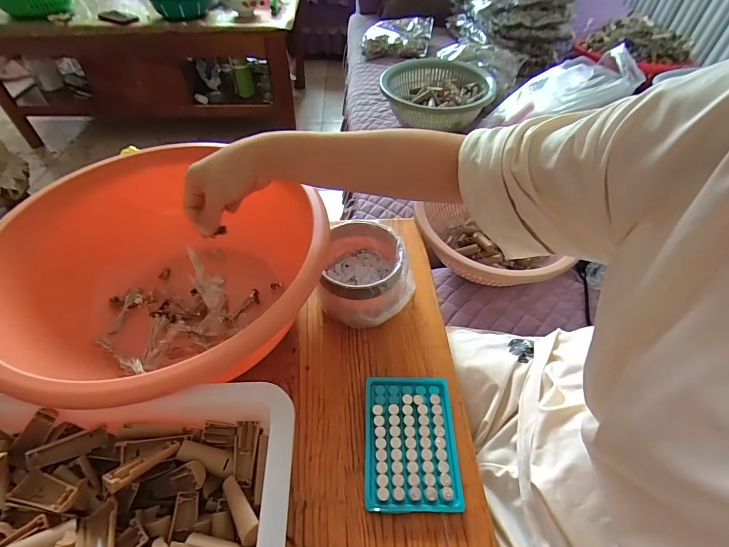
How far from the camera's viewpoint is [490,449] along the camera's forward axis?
418 millimetres

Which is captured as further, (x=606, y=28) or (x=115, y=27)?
(x=115, y=27)

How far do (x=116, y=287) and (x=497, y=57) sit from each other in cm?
115.1

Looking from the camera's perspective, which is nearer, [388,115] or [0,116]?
[388,115]

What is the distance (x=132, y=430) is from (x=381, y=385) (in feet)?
0.810

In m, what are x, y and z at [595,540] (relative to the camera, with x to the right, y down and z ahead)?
(0.193, 0.223, 0.303)

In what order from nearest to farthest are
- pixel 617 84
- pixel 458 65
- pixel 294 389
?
pixel 294 389, pixel 617 84, pixel 458 65

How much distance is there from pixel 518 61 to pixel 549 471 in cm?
116.3

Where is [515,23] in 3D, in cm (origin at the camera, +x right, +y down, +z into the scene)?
(48.3, -79.7, 115.9)

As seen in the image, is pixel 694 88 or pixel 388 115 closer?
pixel 694 88

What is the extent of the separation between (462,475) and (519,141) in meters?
0.324

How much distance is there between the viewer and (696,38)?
1.177 m

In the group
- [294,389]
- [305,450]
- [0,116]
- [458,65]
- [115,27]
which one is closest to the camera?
[305,450]

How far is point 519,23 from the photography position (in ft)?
3.803

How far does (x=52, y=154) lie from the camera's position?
167.9 cm

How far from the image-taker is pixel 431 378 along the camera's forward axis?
429mm

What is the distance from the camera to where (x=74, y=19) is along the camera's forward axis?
1.356 m

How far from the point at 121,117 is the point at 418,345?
189.6 centimetres

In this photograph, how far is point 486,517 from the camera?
0.353 m

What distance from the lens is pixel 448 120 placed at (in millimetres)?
873

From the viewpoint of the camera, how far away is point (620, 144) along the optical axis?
9.07 inches

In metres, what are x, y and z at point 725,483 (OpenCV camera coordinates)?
(0.189, 0.110, 0.189)

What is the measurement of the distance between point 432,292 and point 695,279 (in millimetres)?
339
